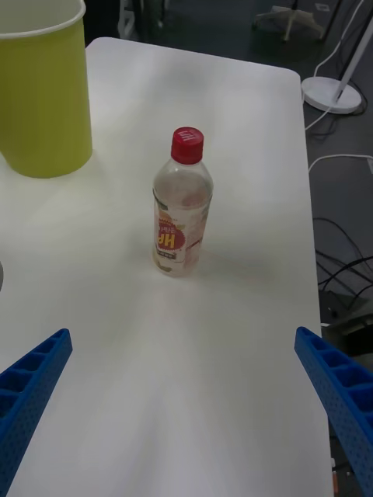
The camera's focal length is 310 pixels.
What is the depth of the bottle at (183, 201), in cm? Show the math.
Actual span ≈ 6.1 cm
Edge pixels: (155, 201), (210, 201)
Span in the image = 210 − 155 = 55 px
Depth = focal length × actual span / span in the image = 310 × 6.1 / 55 = 34.4 cm
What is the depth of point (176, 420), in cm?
33.4
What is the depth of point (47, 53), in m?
0.383
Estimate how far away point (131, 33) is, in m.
2.679
